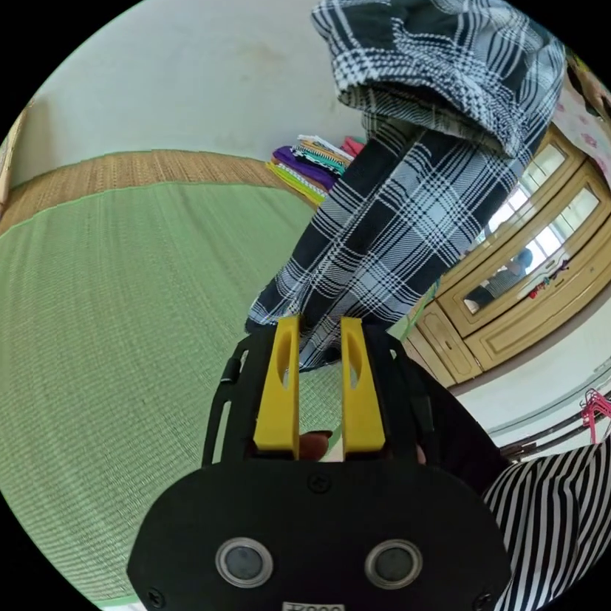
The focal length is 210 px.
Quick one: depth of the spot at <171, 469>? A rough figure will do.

Roughly 12 cm from the viewpoint.

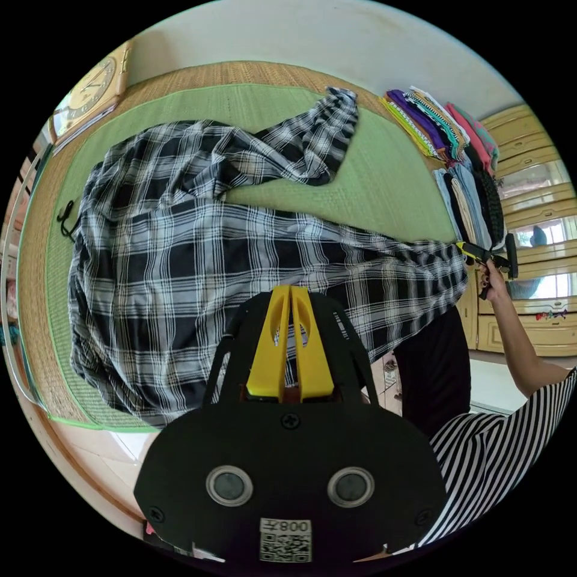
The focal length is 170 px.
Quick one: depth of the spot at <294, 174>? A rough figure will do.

Roughly 23 cm from the viewpoint.

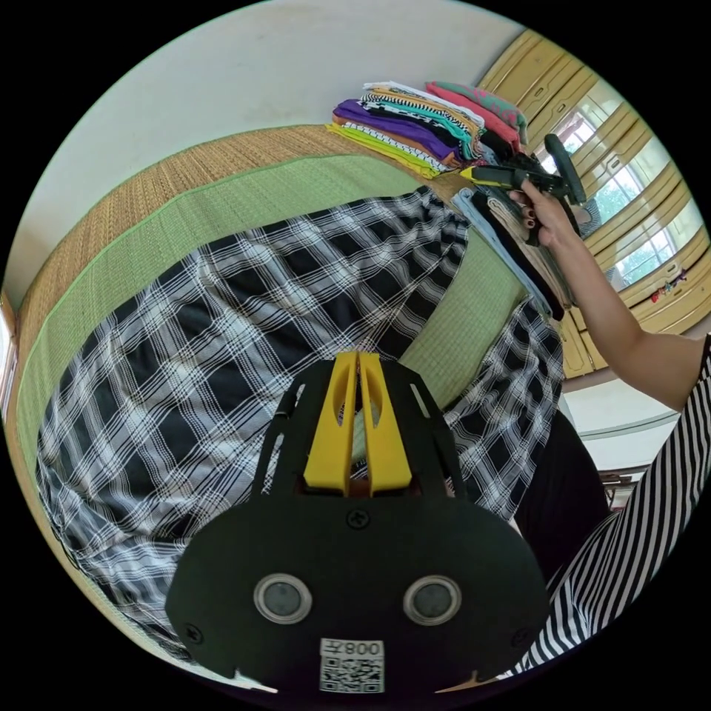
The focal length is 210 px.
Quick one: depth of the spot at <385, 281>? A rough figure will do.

Roughly 23 cm from the viewpoint.

